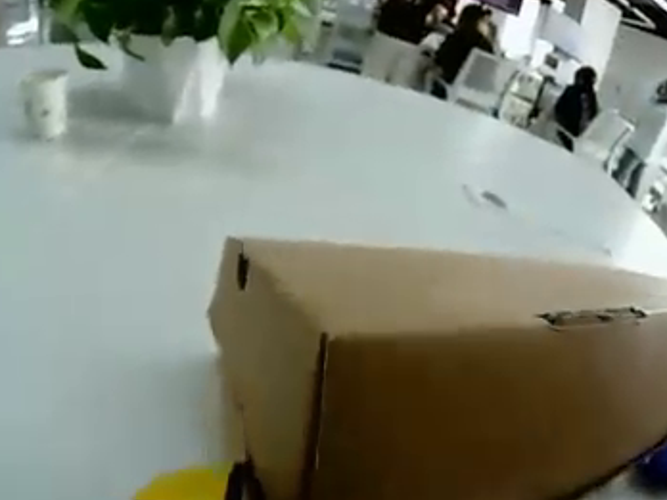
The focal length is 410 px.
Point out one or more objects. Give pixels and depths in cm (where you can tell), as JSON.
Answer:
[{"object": "small cup", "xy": [45, 102], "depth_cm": 38.7}, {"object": "shoe box", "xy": [474, 399]}, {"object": "potted plant", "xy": [177, 8], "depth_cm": 38.3}]

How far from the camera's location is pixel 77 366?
8.01 inches

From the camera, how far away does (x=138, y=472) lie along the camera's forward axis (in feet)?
0.551

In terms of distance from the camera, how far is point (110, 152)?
416 millimetres

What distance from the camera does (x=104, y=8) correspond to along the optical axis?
36.4cm

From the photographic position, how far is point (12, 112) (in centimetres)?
47.0

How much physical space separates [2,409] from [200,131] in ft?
1.393

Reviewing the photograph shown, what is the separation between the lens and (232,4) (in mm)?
364

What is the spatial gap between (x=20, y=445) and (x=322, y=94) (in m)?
0.757

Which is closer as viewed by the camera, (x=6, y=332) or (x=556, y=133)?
(x=6, y=332)

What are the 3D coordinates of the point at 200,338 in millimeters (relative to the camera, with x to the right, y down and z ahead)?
(-86, 57, 249)

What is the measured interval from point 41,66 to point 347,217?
845mm

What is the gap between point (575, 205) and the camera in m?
0.682

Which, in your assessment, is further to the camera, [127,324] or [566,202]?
[566,202]

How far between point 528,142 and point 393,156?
0.594 metres

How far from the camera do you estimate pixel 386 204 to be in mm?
456

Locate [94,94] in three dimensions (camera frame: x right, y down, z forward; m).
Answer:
(-0.387, -0.274, 0.564)

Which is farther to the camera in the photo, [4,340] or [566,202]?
[566,202]
